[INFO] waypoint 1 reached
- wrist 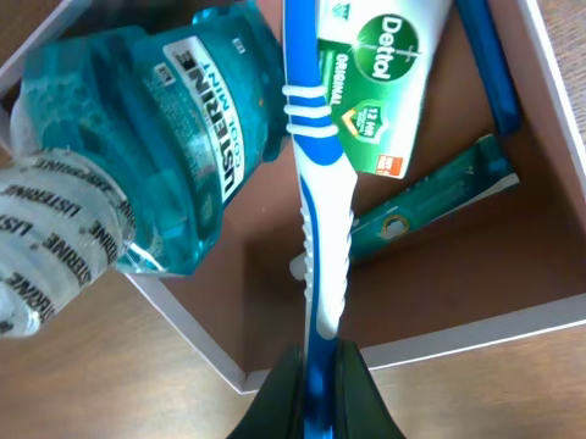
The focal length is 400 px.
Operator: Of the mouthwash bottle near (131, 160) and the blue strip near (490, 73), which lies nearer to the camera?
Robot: mouthwash bottle
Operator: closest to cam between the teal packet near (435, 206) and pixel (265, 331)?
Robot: teal packet near (435, 206)
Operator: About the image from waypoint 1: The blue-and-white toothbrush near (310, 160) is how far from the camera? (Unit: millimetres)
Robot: 78
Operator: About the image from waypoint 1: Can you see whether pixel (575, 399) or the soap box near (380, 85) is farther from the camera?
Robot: pixel (575, 399)
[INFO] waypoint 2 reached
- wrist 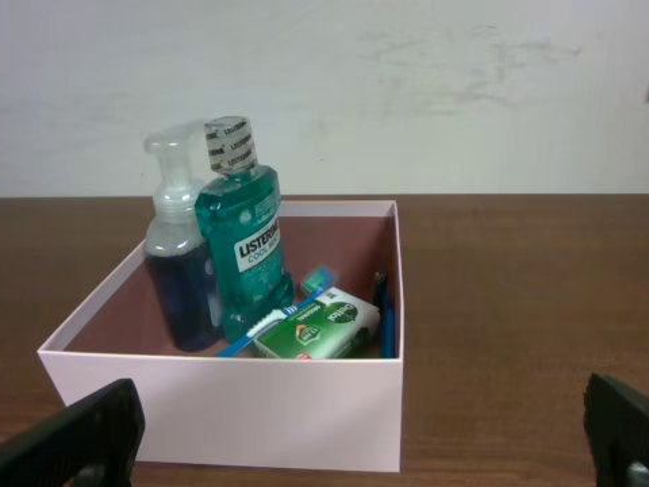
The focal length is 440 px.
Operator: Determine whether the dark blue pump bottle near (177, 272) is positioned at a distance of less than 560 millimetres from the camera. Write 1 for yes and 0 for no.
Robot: 1
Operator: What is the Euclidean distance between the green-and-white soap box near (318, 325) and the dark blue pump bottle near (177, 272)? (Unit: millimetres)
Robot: 110
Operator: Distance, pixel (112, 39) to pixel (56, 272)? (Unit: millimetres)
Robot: 298
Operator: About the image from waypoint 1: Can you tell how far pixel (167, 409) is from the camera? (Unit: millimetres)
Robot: 450
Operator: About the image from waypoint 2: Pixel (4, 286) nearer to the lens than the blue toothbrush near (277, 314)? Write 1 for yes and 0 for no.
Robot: 0
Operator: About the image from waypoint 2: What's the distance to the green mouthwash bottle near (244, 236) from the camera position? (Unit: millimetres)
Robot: 317
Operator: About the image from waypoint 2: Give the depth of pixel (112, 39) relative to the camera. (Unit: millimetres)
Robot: 564
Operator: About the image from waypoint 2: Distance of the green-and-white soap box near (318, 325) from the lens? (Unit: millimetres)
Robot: 338
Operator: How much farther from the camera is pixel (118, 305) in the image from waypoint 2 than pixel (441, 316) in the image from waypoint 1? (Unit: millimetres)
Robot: 117
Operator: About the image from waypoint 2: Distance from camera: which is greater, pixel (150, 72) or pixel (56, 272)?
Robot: pixel (150, 72)
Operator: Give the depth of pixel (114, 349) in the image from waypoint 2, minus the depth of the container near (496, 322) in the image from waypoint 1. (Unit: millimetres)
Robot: 132
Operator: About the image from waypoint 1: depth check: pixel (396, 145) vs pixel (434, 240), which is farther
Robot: pixel (434, 240)
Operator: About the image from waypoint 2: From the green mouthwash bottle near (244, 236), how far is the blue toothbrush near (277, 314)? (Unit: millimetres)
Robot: 75
